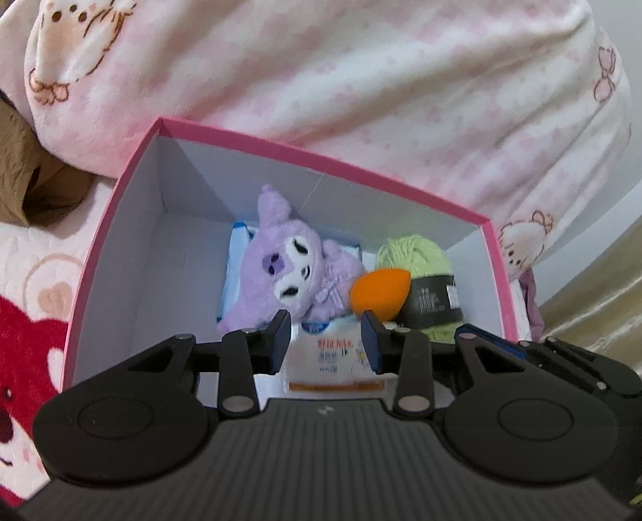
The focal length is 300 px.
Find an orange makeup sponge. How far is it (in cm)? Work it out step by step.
Location: (382, 290)
Endpoints: (352, 286), (406, 298)
Apparent size = √((406 - 352)² + (298 - 286)²) = 55 px
Actual size ≈ 4.1 cm
Distance = focal length × actual size / apparent size = 300 × 4.1 / 55 = 22.4 cm
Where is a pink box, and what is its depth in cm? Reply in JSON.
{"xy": [152, 279], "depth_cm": 21.1}
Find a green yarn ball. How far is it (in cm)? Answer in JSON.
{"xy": [415, 254], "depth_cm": 24.5}
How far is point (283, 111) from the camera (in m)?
0.188
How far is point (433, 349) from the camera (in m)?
0.093
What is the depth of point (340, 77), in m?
0.178
